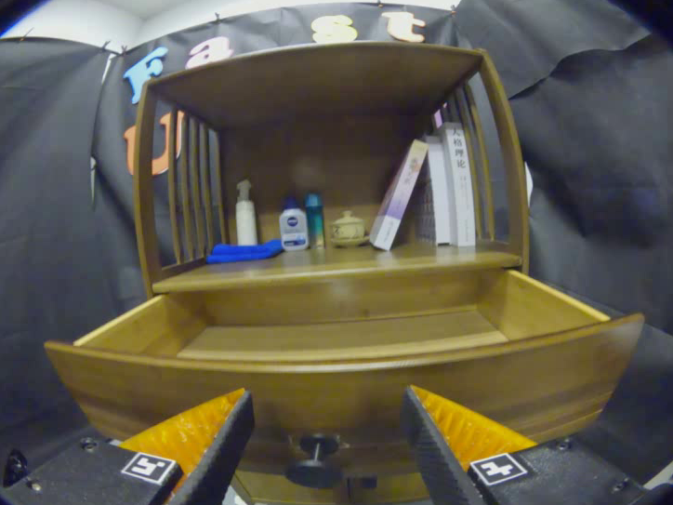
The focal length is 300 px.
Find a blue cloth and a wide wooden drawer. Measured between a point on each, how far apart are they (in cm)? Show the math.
Blue cloth: pixel (228, 254), depth: about 61.4 cm
Wide wooden drawer: pixel (476, 335), depth: about 40.4 cm
Offset across the image: about 46.6 cm
Depth offset = 61.4 - 40.4 = 21.0 cm
Total distance = sqrt(offset across the image^2 + depth offset^2) = sqrt(46.6^2 + 21.0^2) = 51.1 cm
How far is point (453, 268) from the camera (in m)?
0.389
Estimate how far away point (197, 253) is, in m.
0.613
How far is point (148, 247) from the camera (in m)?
0.395
